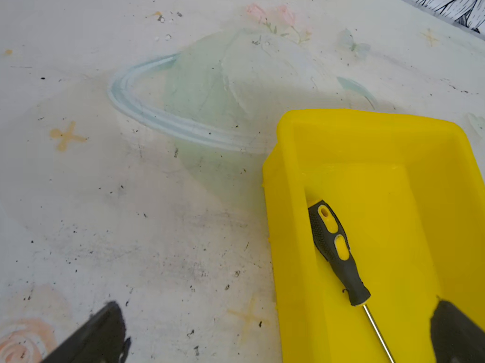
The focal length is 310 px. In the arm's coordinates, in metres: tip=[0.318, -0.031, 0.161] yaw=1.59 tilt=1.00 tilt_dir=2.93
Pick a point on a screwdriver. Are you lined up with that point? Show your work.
Screwdriver: pixel (342, 257)
Spot straight below the gripper: (207, 326)
Gap right in the picture ≈ 0.096 m
Gap up in the picture ≈ 0.043 m
Picture right, in the arm's axes = (cos(yaw), sin(yaw)) = (cos(1.59), sin(1.59)) = (-0.019, 1.000)
Picture up, in the arm's axes = (-sin(yaw), cos(yaw)) = (-1.000, -0.019)
Move = gap right × picture right + gap up × picture up = 0.096 × (-0.019, 1.000) + 0.043 × (-1.000, -0.019) = (-0.045, 0.095) m
Target = tip + move = (0.318, -0.031) + (-0.045, 0.095) = (0.273, 0.064) m
Distance to move = √((-0.045)² + 0.095²) = 0.105 m
Lined up (within 0.02 m)? 0.105 ≥ 0.02, so no
